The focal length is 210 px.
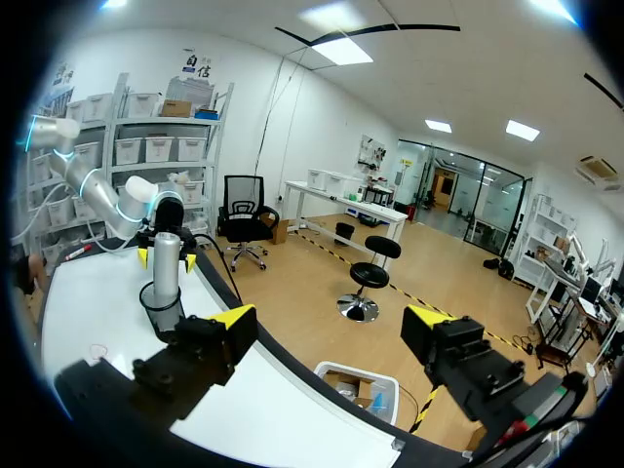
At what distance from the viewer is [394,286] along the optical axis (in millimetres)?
2145

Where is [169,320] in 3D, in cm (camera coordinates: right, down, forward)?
(-27.1, 14.9, 25.3)

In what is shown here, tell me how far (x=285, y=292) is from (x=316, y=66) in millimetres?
3283

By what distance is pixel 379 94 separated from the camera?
3203 millimetres

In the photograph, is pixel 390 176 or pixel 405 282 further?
pixel 390 176

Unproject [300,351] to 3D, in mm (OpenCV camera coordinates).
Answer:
(-166, 763, 1173)

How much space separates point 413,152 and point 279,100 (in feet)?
13.996

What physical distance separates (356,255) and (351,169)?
225.0cm

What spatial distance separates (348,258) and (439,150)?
474.4cm

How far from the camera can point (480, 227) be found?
4585mm

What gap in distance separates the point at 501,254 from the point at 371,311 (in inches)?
200.35

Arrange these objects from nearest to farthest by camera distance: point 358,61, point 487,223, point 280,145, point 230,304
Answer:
point 230,304, point 358,61, point 280,145, point 487,223

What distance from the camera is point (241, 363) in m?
0.287

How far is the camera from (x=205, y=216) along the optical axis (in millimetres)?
2122

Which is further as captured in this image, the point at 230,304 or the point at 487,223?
the point at 487,223

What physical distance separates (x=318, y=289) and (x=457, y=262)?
2.791 m

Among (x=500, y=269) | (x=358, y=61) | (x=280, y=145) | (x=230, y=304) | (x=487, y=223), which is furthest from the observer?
(x=487, y=223)

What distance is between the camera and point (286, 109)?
259.6cm

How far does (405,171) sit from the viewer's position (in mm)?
5421

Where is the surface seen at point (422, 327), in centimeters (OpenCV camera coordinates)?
(4.4, 4.3, 8.0)

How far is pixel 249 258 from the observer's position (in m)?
2.138

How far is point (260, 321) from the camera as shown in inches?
53.28

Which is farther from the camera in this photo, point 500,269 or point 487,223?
point 487,223
